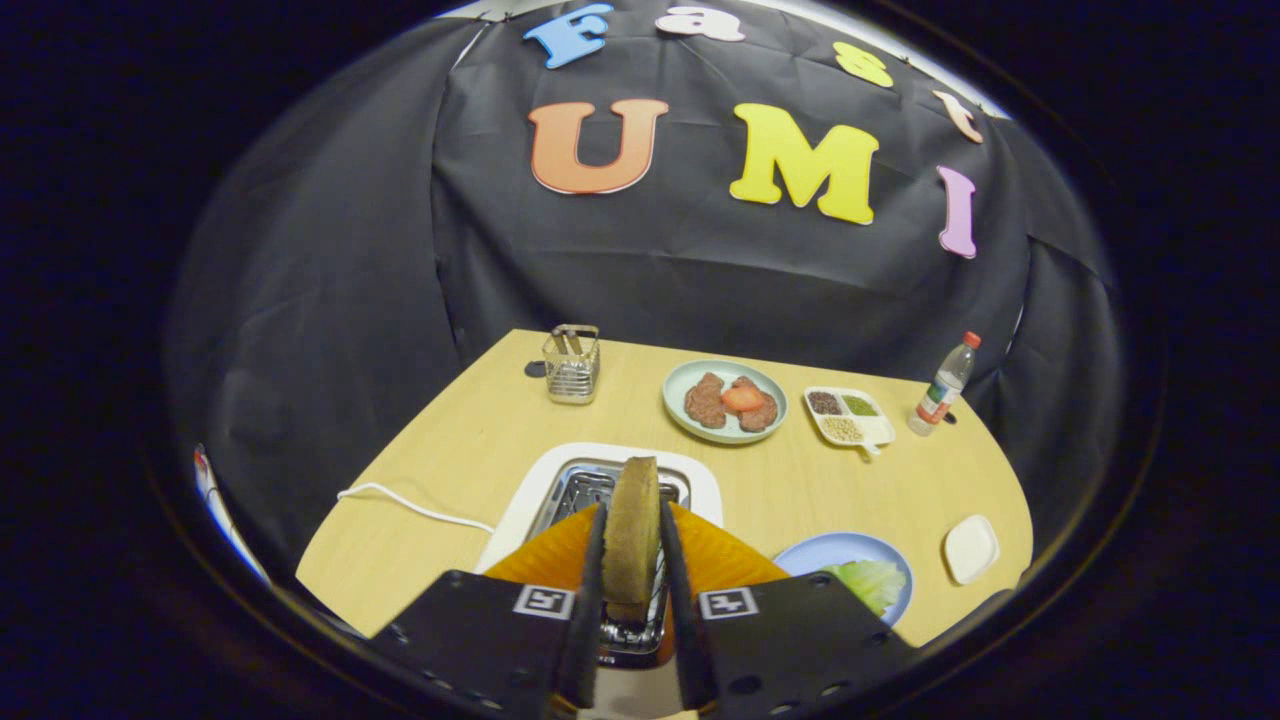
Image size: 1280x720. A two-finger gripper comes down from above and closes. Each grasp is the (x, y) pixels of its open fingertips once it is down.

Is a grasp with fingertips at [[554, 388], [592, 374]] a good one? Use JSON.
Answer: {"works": false, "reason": "slips"}

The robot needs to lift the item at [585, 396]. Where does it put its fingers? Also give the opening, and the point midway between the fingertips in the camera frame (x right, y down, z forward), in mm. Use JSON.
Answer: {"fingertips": [[540, 351], [599, 352]], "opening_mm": 90, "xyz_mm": [-120, -24, 472]}

